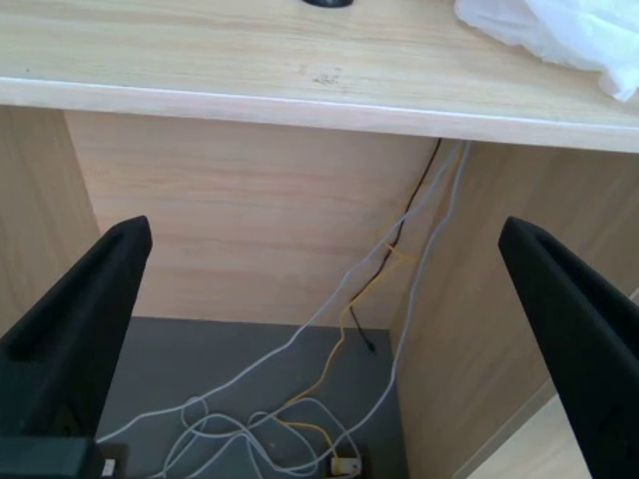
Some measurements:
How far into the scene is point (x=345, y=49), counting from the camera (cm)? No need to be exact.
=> ~36 centimeters
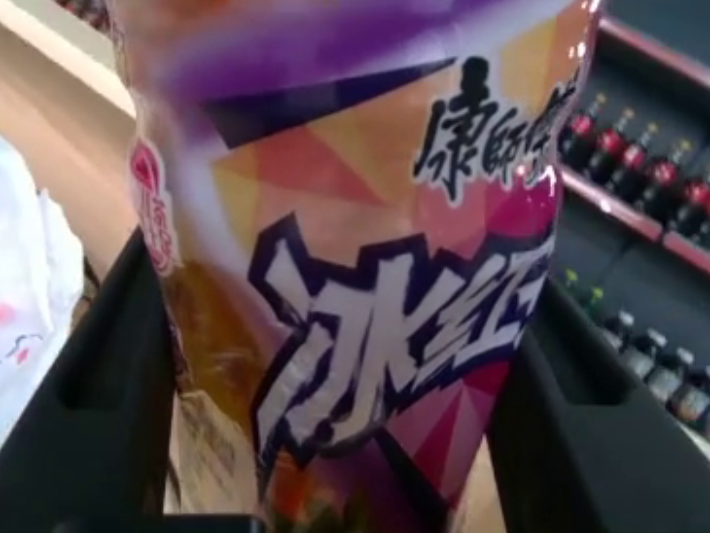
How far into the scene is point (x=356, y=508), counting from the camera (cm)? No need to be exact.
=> ~9 centimeters
